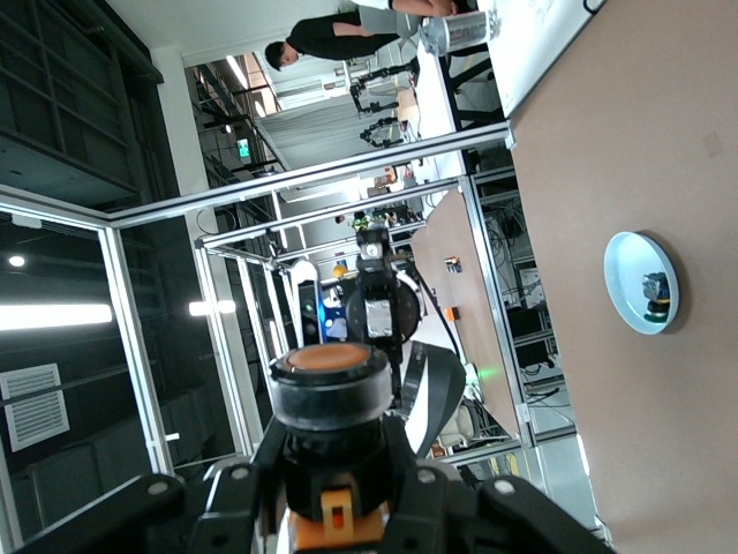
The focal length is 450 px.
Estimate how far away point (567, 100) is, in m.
0.897
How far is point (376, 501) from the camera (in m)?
0.123
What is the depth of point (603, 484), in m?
1.149
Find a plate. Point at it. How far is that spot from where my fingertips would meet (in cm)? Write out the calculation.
Where the fingertips would meet: pixel (342, 441), depth ≈ 16.4 cm
Plate: pixel (634, 256), depth ≈ 77.3 cm
Forward = object depth - fingertip depth = 77.3 - 16.4 = 60.9 cm
Right of the fingertips ≈ 46.9 cm
Down from the fingertips ≈ -9.9 cm
Distance = sqrt(forward^2 + right^2 + down^2) = sqrt(60.9^2 + 46.9^2 + (-9.9)^2) = 77.5 cm
